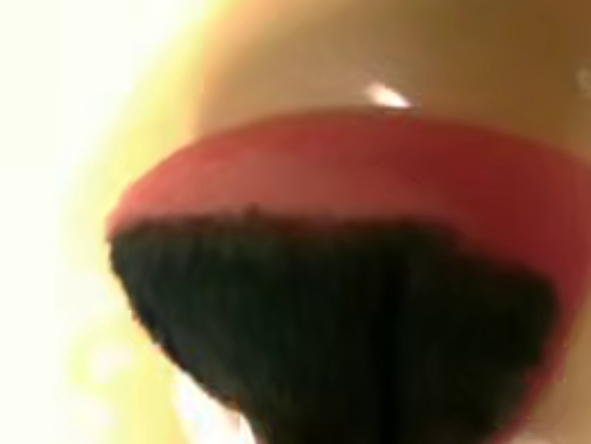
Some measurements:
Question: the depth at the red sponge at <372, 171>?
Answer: 95 millimeters.

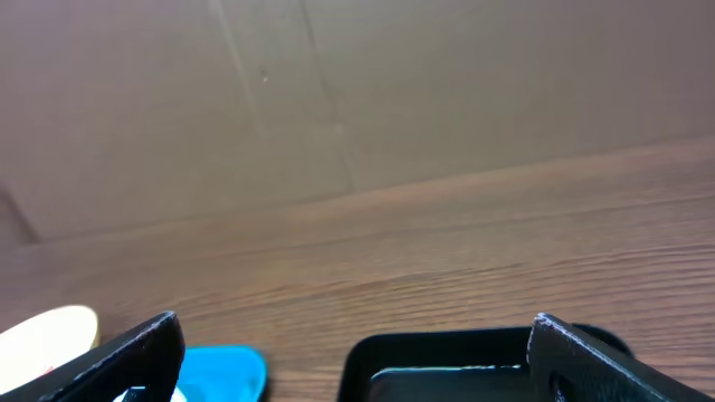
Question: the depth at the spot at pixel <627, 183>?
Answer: 463 millimeters.

